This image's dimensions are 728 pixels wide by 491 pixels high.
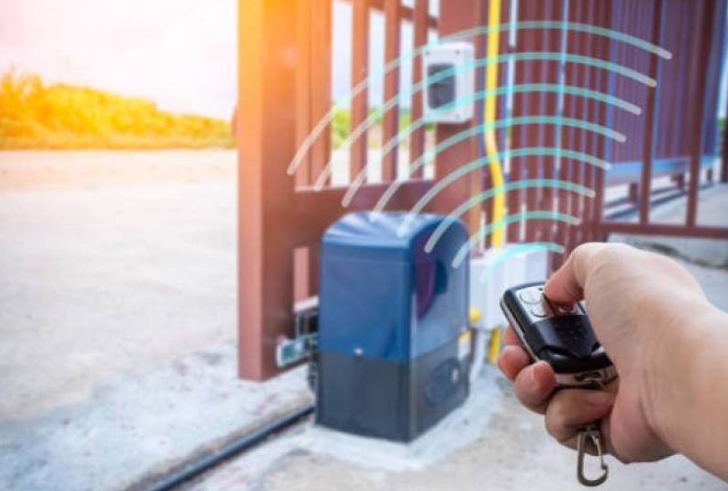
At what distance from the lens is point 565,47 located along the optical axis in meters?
3.36

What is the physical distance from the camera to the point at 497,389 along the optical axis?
8.28ft

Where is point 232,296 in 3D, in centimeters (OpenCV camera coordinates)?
(-67, 26, 377)

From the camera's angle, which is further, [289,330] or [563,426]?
[289,330]

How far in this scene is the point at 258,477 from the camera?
6.14ft

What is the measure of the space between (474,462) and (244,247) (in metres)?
0.87

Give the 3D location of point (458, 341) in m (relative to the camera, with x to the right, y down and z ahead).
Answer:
(0.29, 0.30, 2.26)

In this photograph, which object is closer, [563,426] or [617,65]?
[563,426]

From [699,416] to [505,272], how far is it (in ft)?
7.11

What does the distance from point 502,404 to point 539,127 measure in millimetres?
1370

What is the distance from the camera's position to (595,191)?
13.1 ft

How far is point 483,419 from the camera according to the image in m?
2.28

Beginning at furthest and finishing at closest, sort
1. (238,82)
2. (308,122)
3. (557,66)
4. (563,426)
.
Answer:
1. (557,66)
2. (308,122)
3. (238,82)
4. (563,426)

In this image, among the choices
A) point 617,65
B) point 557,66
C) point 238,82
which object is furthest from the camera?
point 617,65

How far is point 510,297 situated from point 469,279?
1.48m

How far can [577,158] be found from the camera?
12.0 ft

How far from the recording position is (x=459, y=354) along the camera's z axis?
2.29 meters

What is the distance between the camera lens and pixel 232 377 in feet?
8.41

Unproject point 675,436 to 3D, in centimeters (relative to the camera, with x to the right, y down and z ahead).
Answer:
(29, 18, 69)

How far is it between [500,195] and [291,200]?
3.09 ft

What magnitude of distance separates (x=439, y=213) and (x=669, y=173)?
17.1 feet

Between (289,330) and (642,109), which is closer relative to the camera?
(289,330)

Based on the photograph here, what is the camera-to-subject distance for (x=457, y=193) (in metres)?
2.70
